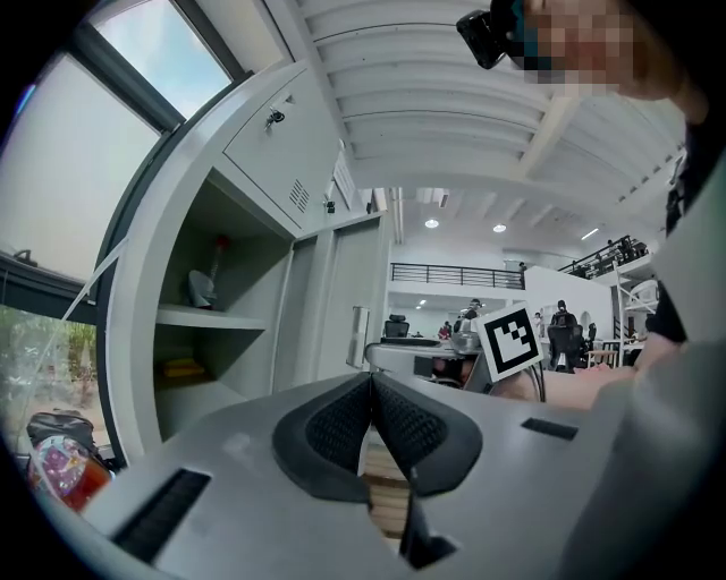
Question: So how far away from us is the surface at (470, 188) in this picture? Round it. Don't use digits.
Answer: one hundred forty-five centimetres

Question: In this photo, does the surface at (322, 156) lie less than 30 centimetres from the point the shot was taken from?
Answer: nope

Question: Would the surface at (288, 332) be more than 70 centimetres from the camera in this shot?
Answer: nope

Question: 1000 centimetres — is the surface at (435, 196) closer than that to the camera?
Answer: yep

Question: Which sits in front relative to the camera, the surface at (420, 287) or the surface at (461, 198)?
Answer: the surface at (461, 198)

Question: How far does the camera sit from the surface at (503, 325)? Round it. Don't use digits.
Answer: fourteen centimetres

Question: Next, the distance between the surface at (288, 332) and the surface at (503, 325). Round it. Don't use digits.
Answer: thirty-six centimetres

